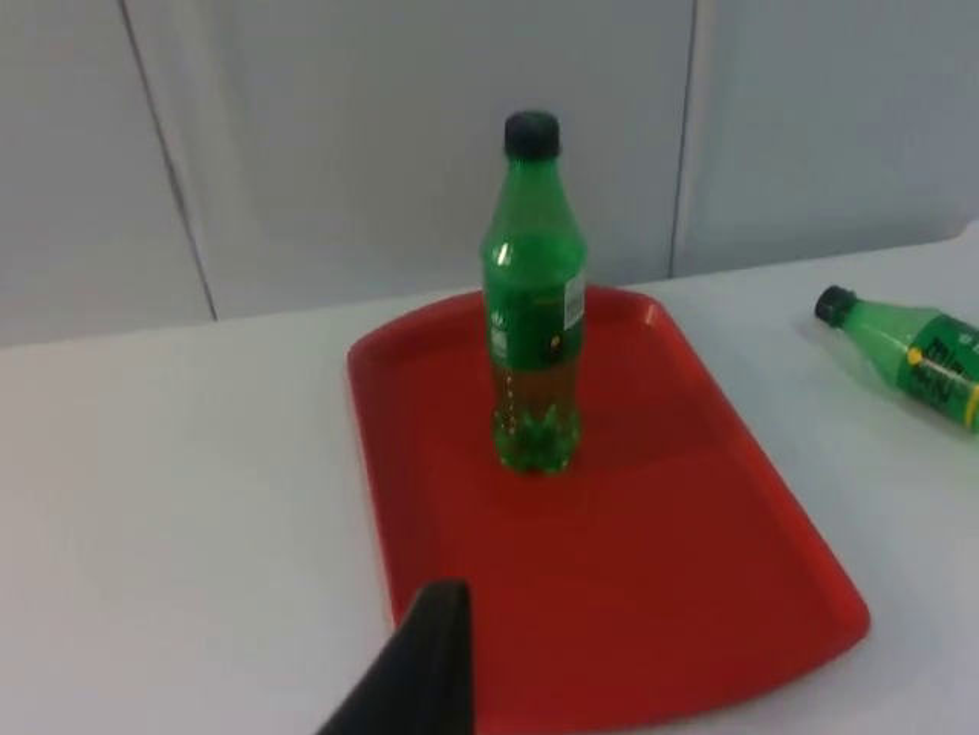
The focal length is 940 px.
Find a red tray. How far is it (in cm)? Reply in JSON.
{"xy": [653, 582], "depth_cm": 54.8}
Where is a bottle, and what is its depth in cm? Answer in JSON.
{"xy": [536, 251], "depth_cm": 51.3}
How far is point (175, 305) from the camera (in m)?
0.752
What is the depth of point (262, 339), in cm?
74.8
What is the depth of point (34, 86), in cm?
62.4
